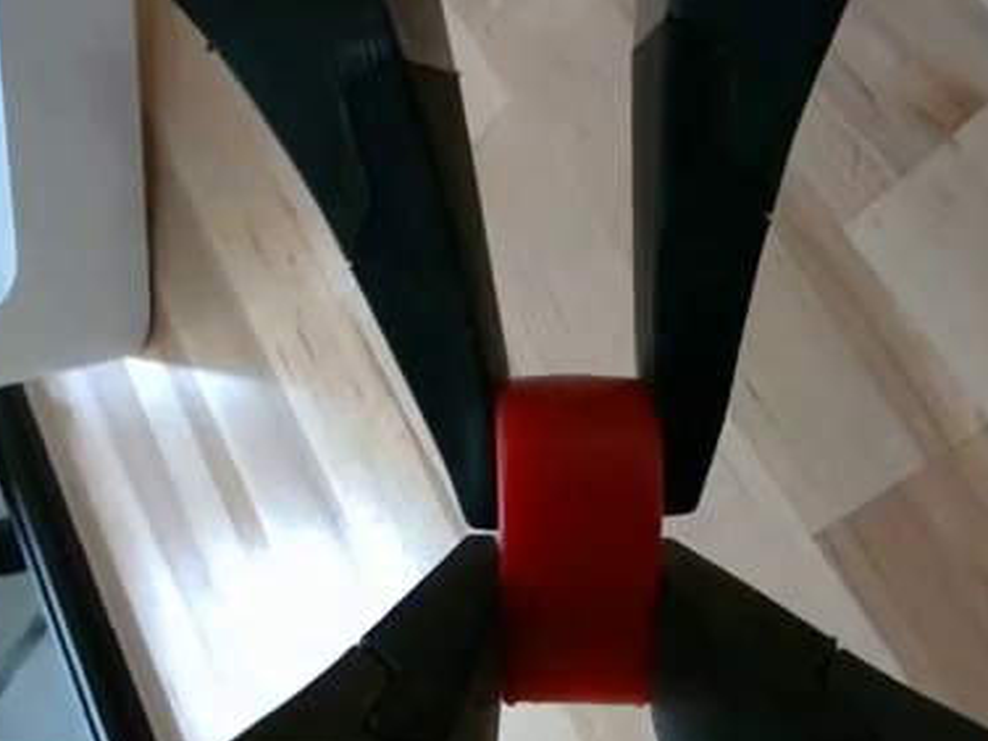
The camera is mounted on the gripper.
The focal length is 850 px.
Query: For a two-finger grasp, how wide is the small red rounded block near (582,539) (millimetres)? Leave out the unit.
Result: 17
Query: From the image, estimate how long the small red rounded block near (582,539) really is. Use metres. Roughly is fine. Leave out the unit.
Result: 0.04
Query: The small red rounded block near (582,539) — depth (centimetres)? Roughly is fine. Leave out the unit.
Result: 9
